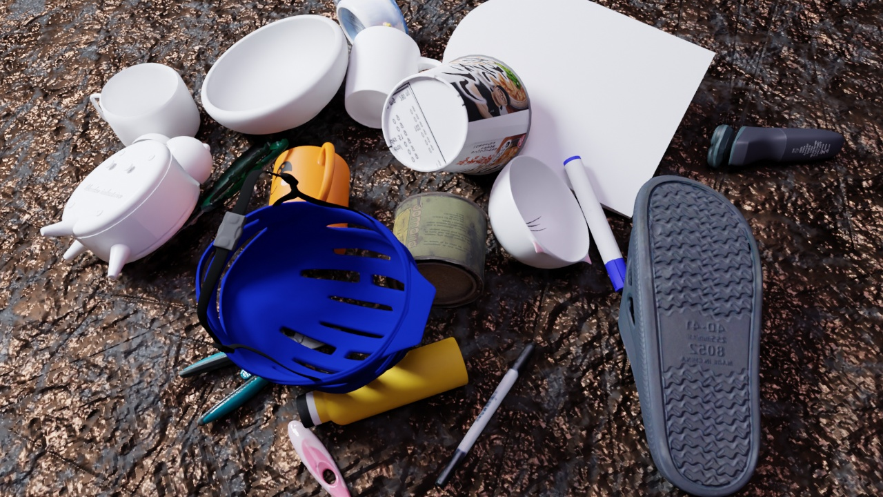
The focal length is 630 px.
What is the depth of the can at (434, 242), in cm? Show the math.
Opposite edges: (440, 192), (441, 307)
Actual span across the view: about 10.7 cm
Span in pixels = sqrt((441 - 440)^2 + (307 - 192)^2) = 115 px
Depth = focal length * actual span / span in pixels = 630 * 10.7 / 115 = 58.6 cm
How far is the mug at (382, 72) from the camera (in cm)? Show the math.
Opposite edges: (411, 37), (345, 108)
Actual span across the view: about 11.1 cm
Span in pixels = sqrt((411 - 345)^2 + (108 - 37)^2) = 97 px
Depth = focal length * actual span / span in pixels = 630 * 11.1 / 97 = 72.1 cm
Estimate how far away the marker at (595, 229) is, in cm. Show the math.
Opposite edges: (569, 157), (623, 285)
Actual span across the view: about 13.6 cm
Span in pixels = sqrt((623 - 569)^2 + (285 - 157)^2) = 139 px
Depth = focal length * actual span / span in pixels = 630 * 13.6 / 139 = 61.6 cm
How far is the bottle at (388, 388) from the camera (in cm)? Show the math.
Opposite edges: (298, 413), (463, 359)
Actual span across the view: about 14.9 cm
Span in pixels = sqrt((463 - 298)^2 + (413 - 359)^2) = 174 px
Depth = focal length * actual span / span in pixels = 630 * 14.9 / 174 = 53.9 cm
